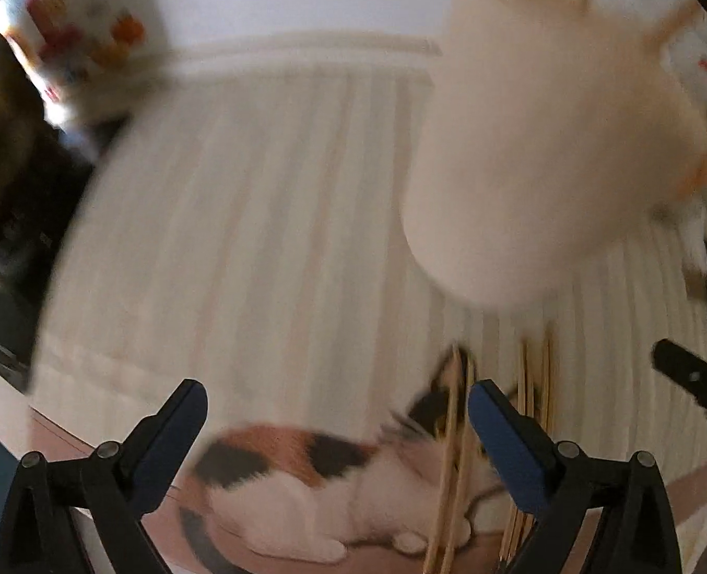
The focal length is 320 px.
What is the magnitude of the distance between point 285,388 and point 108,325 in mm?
184

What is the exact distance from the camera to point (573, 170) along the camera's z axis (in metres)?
0.098

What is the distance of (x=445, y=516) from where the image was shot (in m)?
0.190

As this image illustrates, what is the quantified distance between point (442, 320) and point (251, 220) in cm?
18.3

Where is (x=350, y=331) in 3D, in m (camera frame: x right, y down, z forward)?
(-0.002, 0.033, 0.240)

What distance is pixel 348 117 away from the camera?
12.35 inches

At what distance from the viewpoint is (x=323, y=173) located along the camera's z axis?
0.944 feet

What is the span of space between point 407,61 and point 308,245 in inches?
10.81

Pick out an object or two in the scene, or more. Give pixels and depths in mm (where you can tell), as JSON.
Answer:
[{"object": "mat", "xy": [281, 206], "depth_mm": 275}, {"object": "printed container", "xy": [89, 22]}, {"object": "cream utensil holder", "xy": [542, 154], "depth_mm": 103}]

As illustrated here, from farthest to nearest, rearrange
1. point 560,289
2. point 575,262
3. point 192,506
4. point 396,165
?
point 396,165
point 560,289
point 192,506
point 575,262

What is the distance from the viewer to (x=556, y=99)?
8.0 cm

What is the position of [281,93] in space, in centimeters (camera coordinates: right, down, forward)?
(-8.4, -23.6, 33.0)

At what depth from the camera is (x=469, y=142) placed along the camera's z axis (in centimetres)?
13.4

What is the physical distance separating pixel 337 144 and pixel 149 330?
0.823 feet

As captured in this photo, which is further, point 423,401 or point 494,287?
point 423,401

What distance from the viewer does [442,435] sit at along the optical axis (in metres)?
0.213

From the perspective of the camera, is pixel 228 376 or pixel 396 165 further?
pixel 396 165

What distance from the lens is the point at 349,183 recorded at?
283 mm
